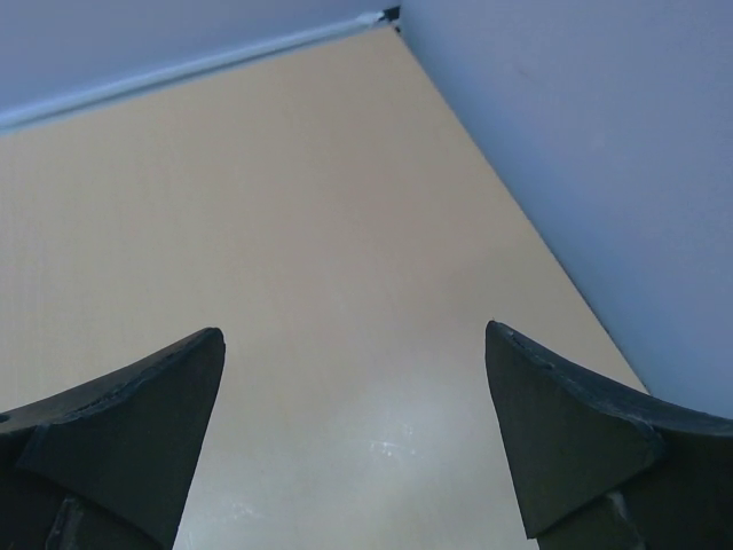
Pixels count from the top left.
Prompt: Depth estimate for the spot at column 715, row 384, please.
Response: 12.8 inches

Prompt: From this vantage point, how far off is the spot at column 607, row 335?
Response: 14.7 inches

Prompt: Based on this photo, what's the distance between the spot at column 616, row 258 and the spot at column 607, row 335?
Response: 2.5 inches

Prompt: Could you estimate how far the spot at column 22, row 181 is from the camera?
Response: 18.1 inches

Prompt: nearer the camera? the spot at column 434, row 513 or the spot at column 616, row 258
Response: the spot at column 434, row 513

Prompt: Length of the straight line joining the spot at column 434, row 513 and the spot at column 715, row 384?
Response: 8.8 inches

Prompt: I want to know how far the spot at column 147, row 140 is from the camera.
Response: 19.0 inches

